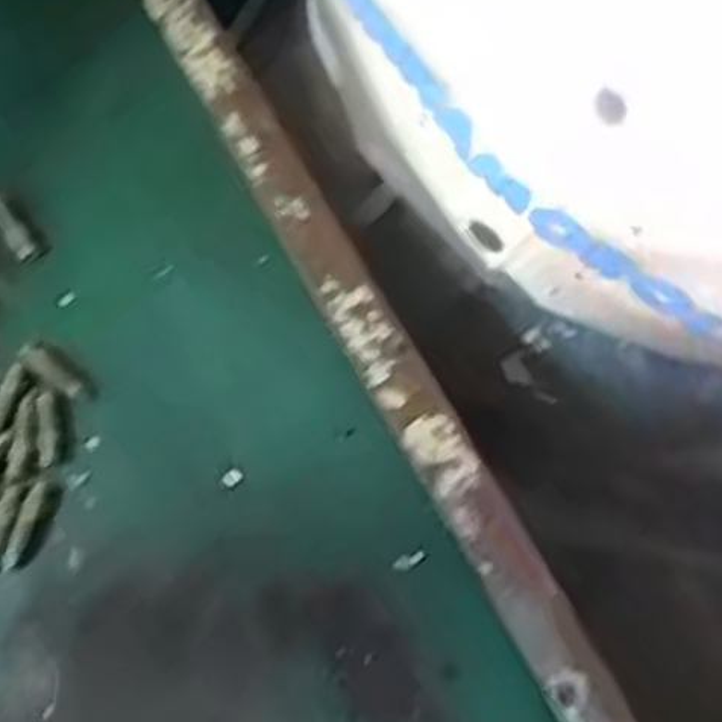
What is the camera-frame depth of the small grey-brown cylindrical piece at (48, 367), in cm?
38.2
